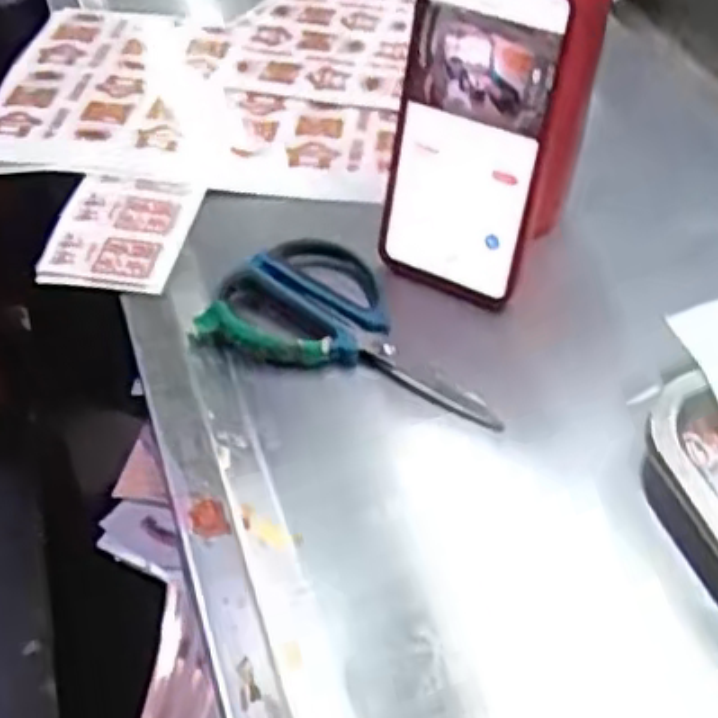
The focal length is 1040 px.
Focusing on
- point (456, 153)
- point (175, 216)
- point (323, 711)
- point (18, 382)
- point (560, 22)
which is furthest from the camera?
point (18, 382)

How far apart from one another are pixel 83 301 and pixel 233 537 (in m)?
0.752

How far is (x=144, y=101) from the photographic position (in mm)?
707

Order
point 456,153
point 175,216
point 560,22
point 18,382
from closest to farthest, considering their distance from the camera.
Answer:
point 560,22 < point 456,153 < point 175,216 < point 18,382

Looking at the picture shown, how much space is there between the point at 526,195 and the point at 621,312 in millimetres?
84

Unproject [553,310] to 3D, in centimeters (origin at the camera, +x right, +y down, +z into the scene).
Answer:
(10.5, -2.6, 56.0)

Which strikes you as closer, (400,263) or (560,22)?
(560,22)

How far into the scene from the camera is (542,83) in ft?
1.617

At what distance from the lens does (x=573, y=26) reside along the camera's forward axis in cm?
48.0

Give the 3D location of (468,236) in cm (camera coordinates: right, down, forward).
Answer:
(5.8, -6.5, 55.1)

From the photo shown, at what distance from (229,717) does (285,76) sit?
487 mm

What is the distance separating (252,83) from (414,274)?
23.7 cm

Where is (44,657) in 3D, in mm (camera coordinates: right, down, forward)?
(-247, 233, 831)

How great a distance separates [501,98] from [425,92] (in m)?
0.042

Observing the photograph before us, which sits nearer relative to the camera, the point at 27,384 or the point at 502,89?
the point at 502,89

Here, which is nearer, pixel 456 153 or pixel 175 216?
pixel 456 153

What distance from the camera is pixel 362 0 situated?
843 mm

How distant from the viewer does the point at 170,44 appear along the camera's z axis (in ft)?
2.538

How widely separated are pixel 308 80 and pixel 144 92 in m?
0.117

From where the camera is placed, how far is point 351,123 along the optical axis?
69.6 cm

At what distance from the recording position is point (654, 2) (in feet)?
2.895

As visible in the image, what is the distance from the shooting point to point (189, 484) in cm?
46.5

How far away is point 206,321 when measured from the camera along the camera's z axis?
21.44 inches
